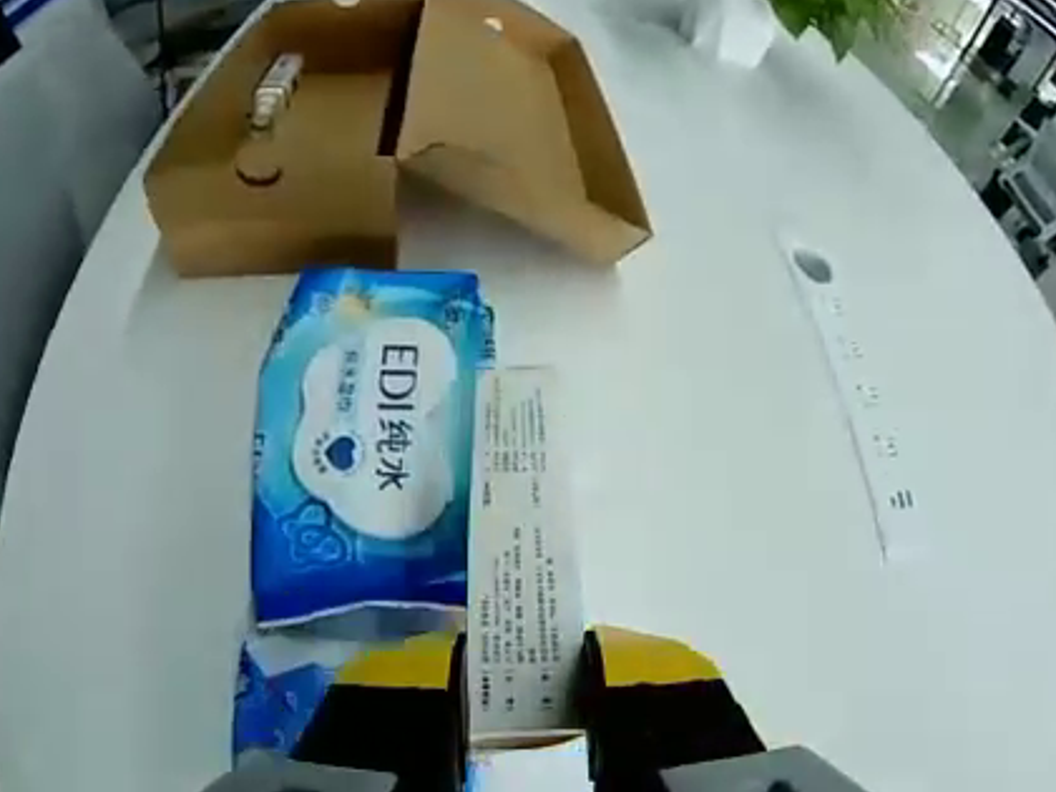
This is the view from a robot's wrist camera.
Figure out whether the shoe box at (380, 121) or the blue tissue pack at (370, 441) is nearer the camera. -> blue tissue pack
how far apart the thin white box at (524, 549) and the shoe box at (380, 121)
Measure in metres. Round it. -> 0.41
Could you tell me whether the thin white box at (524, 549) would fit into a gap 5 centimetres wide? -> yes
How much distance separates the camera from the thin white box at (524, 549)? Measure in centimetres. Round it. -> 13
